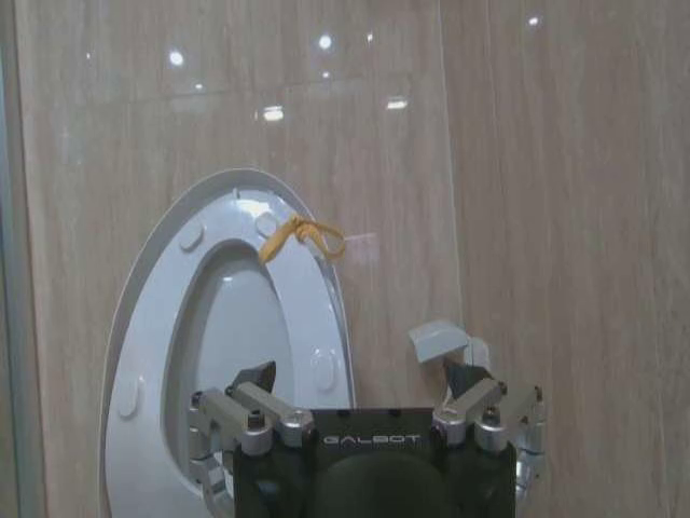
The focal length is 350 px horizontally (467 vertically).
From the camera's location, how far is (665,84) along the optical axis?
31.1cm

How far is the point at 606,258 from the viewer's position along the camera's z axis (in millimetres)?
389

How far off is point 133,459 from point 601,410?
622mm

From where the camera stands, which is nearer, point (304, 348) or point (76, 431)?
point (304, 348)

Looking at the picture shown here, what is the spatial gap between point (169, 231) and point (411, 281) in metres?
0.547

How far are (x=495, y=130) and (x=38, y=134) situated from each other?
1.074m

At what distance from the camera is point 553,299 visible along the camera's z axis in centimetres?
49.0

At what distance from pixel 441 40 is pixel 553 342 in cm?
65.3

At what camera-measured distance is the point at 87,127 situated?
874mm

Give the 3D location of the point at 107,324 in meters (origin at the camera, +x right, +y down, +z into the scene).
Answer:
(-0.589, 0.113, 0.852)

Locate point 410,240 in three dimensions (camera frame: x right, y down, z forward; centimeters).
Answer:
(16.0, -4.4, 87.9)

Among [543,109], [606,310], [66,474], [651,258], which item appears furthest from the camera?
[66,474]

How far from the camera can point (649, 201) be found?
1.086ft

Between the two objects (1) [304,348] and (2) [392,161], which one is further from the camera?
(2) [392,161]

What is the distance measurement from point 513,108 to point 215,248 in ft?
1.707

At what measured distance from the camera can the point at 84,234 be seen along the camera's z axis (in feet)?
2.829

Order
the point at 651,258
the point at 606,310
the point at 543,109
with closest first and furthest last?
the point at 651,258 < the point at 606,310 < the point at 543,109

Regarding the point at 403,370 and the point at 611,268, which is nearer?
the point at 611,268

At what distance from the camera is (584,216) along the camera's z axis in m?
0.418

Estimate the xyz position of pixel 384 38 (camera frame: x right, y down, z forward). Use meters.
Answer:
(0.097, -0.436, 0.898)

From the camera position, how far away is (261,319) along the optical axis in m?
0.591

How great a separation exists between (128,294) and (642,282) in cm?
67.6

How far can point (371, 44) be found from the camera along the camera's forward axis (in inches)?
35.32
